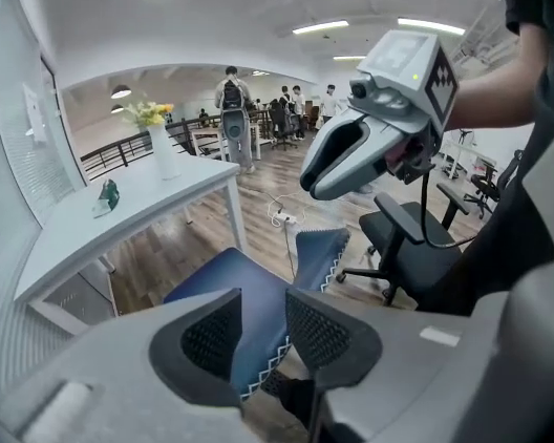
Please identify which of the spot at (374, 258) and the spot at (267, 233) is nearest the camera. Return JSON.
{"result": "spot at (374, 258)"}
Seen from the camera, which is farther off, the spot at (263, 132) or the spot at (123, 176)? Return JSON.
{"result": "spot at (263, 132)"}
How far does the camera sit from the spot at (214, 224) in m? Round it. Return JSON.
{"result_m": 1.6}
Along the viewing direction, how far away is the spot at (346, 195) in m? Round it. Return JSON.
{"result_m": 1.9}
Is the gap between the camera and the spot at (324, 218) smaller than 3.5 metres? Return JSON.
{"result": true}
